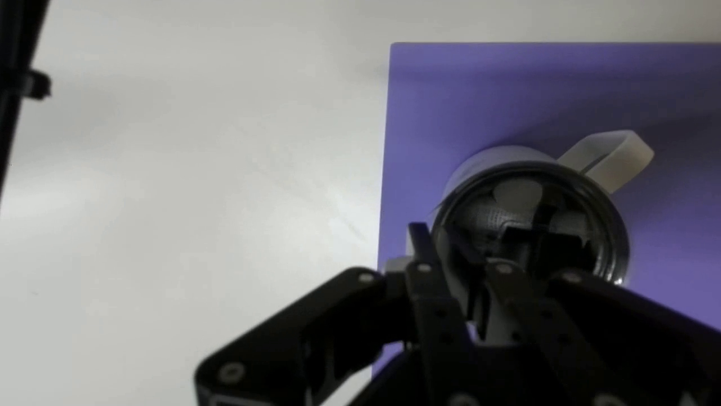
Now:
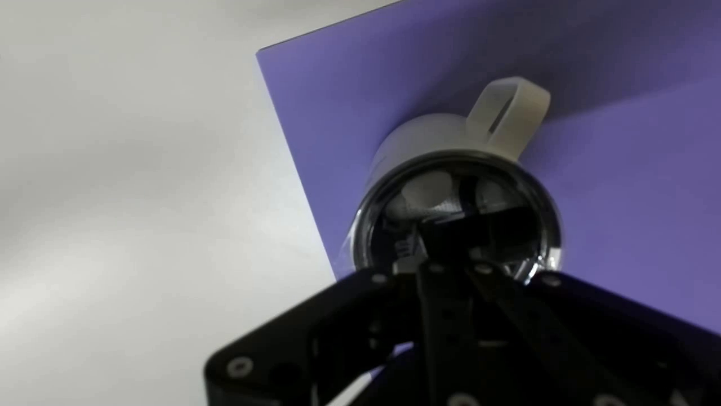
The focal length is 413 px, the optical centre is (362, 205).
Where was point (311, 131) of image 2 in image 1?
[410, 126]
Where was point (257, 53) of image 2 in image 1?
[391, 44]
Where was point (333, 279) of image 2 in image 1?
[375, 267]
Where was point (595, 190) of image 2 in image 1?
[650, 270]
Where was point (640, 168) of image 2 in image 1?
[699, 264]
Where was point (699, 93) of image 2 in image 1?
out of view
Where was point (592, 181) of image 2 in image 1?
[650, 261]
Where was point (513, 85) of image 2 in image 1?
[621, 136]
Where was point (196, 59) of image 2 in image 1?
[339, 33]
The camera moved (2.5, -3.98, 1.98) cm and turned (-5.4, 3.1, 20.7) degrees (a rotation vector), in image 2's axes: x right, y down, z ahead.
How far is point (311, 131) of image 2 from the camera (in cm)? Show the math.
Same point in image 1: (410, 126)
Lens distortion: small
Corrected for the turn = (410, 126) rotated by (5.4, -3.1, -20.7) degrees = (350, 78)
Parallax in y = 78 - 131 = -53 px
Pixels from centre = 78 - 205 = -127 px
Depth = (focal length × move down - pixels from centre × move ahead) / parallax = (413 × (-3.98) - (-127) × 1.98) / (-53) = (-1643.74 - (-251.46)) / (-53) = -1392.28 / (-53) = 26.3 cm
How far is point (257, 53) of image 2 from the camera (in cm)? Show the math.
Same point in image 1: (391, 44)
Lens distortion: small
Corrected for the turn = (391, 44) rotated by (5.4, -3.1, -20.7) degrees = (301, 2)
Parallax in y = 2 - 53 = -51 px
Pixels from centre = 2 - 205 = -203 px
Depth = (focal length × move down - pixels from centre × move ahead) / parallax = (413 × (-3.98) - (-203) × 1.98) / (-51) = (-1643.74 - (-401.94)) / (-51) = -1241.8 / (-51) = 24.3 cm
